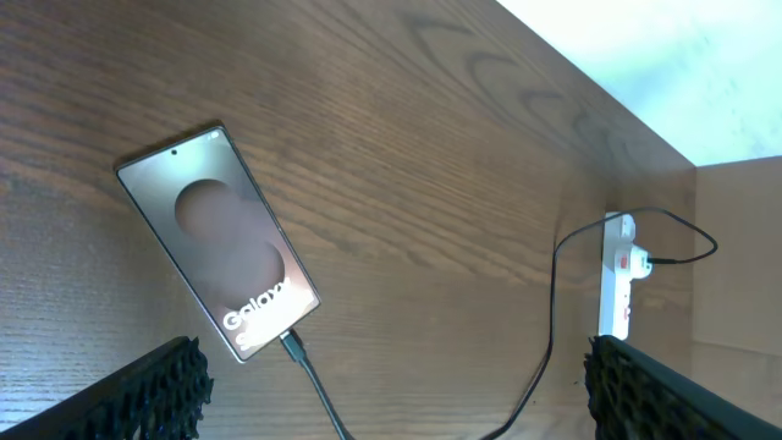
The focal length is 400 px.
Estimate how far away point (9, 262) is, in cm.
22.7
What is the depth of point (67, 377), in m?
0.242
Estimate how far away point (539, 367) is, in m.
0.539
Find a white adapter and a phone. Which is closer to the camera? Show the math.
White adapter: at (626, 257), depth ≈ 60.6 cm
Phone: at (191, 187), depth ≈ 27.8 cm
Comparison: 27.8 < 60.6
Closer: phone
